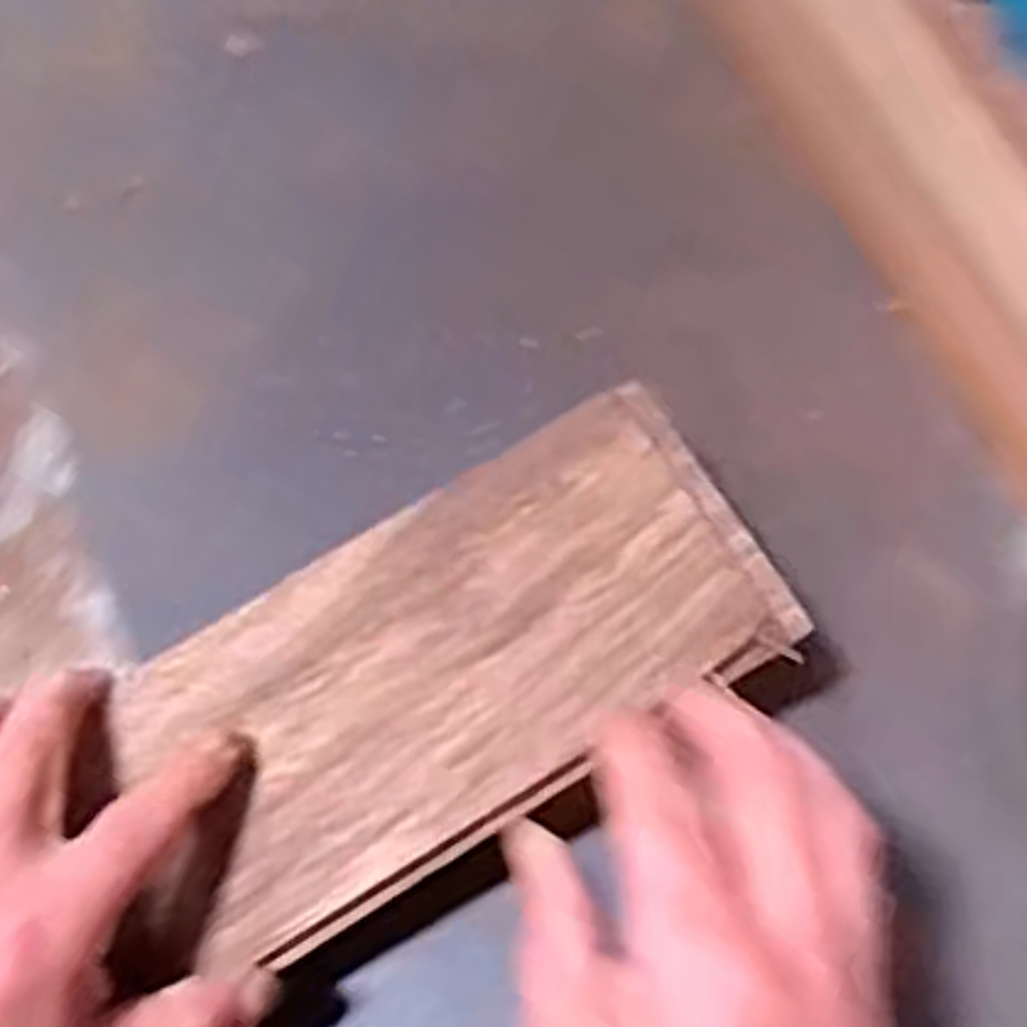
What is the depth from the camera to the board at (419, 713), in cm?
42.8
